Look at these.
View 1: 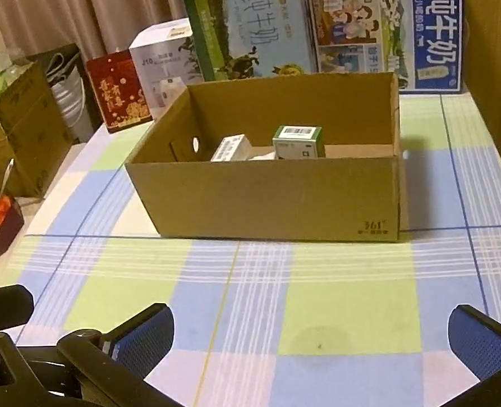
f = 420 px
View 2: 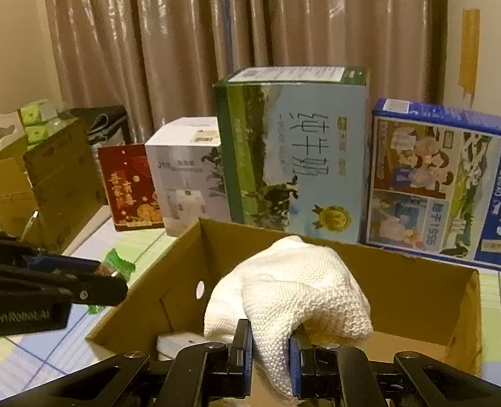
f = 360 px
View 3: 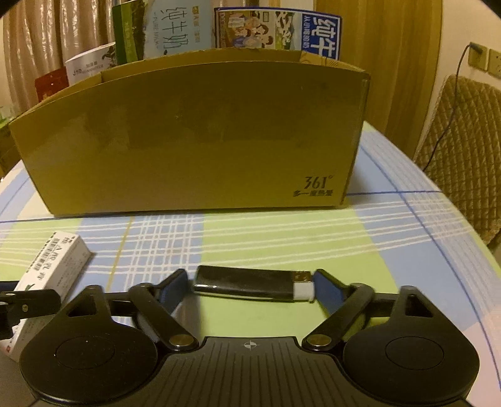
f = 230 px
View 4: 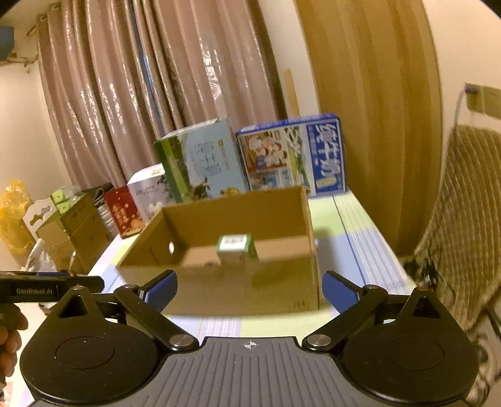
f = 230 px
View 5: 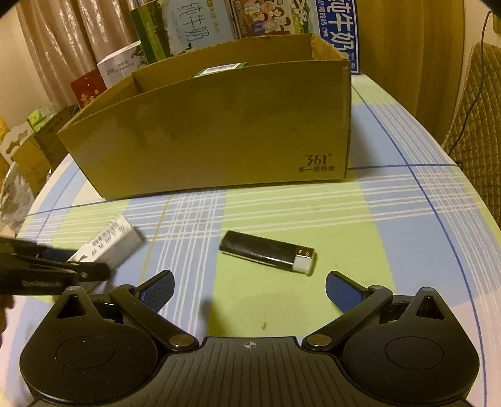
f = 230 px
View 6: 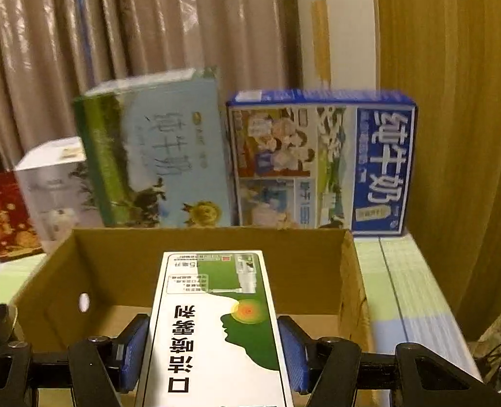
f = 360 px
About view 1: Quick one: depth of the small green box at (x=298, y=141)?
19.3 in or so.
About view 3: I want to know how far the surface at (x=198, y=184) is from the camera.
Estimated at 7.5 in.
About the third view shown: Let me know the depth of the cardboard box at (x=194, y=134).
Roughly 6.2 in.
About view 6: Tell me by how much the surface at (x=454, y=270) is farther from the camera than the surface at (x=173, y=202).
Looks like 8.6 in.
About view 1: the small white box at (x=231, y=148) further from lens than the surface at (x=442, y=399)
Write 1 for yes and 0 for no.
1
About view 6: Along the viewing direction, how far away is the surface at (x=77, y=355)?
I'd say 3.0 in.
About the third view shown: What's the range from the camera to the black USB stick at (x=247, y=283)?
The camera is 5.8 in from the black USB stick at (x=247, y=283).
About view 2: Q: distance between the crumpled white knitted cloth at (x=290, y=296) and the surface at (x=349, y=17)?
Approximately 50.1 in.
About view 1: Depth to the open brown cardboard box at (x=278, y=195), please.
Maybe 18.8 in.
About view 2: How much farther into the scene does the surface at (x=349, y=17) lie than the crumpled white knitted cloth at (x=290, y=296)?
Something like 39.8 in.
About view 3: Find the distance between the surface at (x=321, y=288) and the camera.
4.9 in, roughly.
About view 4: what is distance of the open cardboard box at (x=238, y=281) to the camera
Maybe 12.5 in.
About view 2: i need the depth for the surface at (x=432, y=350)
Its depth is about 14.6 in.
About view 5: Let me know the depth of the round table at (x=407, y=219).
The round table at (x=407, y=219) sits about 7.4 in away.
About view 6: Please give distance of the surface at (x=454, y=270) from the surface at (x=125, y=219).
Just about 28.1 in.
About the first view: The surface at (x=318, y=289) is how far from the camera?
18.3 in.
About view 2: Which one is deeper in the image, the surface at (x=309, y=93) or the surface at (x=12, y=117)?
The surface at (x=12, y=117).
